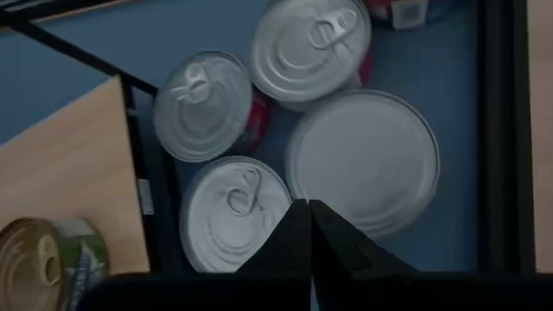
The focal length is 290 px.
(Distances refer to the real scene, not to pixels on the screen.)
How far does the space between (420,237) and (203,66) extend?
184 millimetres

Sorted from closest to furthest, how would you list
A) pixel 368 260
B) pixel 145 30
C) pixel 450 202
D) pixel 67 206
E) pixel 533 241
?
pixel 368 260
pixel 533 241
pixel 450 202
pixel 67 206
pixel 145 30

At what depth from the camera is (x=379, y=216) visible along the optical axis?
0.504 feet

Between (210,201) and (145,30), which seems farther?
(145,30)

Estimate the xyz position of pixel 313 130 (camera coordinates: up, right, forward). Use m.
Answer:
(0.015, 0.022, 0.174)

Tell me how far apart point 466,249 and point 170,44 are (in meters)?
0.286

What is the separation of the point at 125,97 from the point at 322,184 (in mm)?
170

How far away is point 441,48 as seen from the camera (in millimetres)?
185

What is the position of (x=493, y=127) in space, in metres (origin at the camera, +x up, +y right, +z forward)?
(0.015, 0.117, 0.156)

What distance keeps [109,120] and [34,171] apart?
93 mm

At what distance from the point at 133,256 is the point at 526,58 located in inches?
10.31

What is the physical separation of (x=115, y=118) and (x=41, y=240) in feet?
0.314

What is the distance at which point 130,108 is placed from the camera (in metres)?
0.233

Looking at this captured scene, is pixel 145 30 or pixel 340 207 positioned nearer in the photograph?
pixel 340 207

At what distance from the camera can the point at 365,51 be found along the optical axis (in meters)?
0.173

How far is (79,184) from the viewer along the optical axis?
0.760ft

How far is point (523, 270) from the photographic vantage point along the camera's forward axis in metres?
0.142

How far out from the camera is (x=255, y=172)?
0.620ft

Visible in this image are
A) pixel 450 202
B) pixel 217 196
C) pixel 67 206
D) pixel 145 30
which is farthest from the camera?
pixel 145 30

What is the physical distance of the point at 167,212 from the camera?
251 millimetres

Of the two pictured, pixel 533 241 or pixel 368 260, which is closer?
pixel 368 260

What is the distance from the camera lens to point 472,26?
0.179 meters

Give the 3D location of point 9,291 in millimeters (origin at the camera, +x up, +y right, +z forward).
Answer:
(-93, -183, 203)
